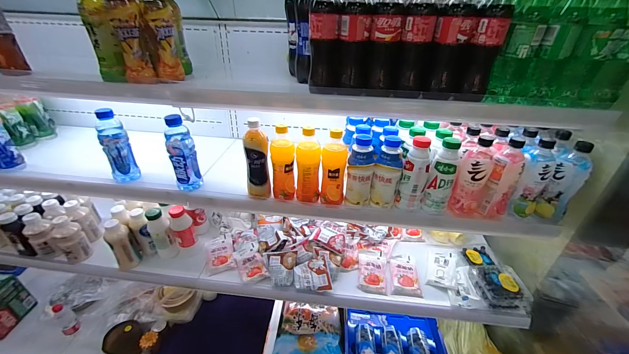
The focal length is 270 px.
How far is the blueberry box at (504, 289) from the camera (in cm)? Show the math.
Edges: (470, 267), (529, 312)
Physical size ≈ 22.0 cm
Apparent size = √((529 − 470)² + (312 − 267)²) = 74 px
Depth = focal length × physical size ÷ apparent size = 270 × 22.0 ÷ 74 = 80.3 cm
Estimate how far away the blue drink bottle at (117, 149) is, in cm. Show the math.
Edges: (102, 107), (129, 182)
Physical size ≈ 22.1 cm
Apparent size = √((129 − 102)² + (182 − 107)²) = 80 px
Depth = focal length × physical size ÷ apparent size = 270 × 22.1 ÷ 80 = 74.6 cm
